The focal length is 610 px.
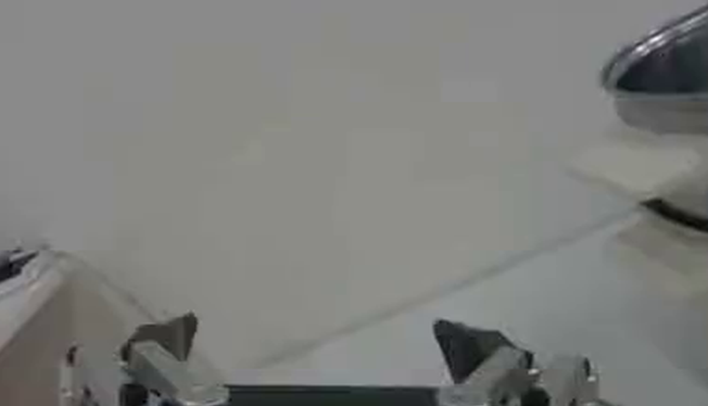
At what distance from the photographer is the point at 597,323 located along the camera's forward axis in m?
0.549

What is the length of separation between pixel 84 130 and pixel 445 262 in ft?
1.393

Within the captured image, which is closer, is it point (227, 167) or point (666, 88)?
point (666, 88)

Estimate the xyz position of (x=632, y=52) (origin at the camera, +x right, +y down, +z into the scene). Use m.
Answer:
(0.190, -0.104, 0.437)

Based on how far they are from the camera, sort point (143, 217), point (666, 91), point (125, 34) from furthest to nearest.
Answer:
1. point (143, 217)
2. point (125, 34)
3. point (666, 91)

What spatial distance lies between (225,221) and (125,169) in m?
0.124

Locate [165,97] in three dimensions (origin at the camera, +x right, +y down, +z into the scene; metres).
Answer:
(-0.201, -0.113, 0.630)

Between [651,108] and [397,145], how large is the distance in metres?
0.355

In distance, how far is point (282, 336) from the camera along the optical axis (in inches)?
28.18

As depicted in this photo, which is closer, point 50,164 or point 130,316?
point 50,164

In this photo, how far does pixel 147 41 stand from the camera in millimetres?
613

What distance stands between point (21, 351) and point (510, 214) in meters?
0.586

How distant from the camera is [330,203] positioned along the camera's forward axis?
2.215 feet

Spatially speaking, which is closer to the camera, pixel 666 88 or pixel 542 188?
pixel 666 88

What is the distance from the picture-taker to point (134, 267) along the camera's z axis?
0.681m

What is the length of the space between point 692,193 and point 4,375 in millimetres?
724

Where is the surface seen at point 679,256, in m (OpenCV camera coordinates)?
(0.171, 0.028, 0.346)

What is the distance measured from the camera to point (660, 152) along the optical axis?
1.039 feet

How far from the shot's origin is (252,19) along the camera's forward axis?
0.615 m

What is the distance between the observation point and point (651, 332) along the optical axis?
0.511 metres

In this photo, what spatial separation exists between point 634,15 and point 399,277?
365 mm

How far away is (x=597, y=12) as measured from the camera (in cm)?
64.0

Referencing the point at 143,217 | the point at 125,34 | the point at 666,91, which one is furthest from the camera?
the point at 143,217
